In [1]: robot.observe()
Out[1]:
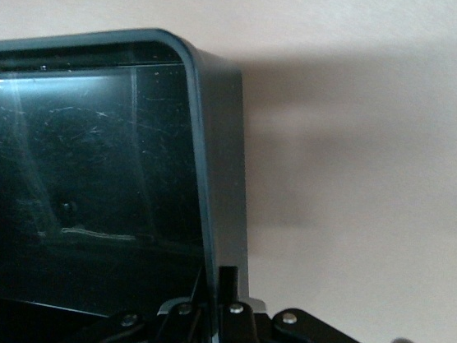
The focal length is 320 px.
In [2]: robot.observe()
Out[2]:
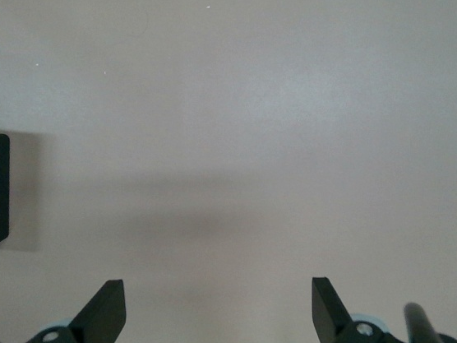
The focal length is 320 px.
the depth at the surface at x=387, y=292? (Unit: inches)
25.8 inches
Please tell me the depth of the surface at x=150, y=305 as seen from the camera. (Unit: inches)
27.5 inches
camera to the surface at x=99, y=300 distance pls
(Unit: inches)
5.1 inches
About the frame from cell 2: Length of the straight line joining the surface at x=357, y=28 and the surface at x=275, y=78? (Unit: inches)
7.1 inches
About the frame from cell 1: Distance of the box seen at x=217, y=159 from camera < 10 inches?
yep
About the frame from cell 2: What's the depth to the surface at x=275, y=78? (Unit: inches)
24.2 inches
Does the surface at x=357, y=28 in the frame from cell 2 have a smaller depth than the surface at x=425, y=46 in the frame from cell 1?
nope
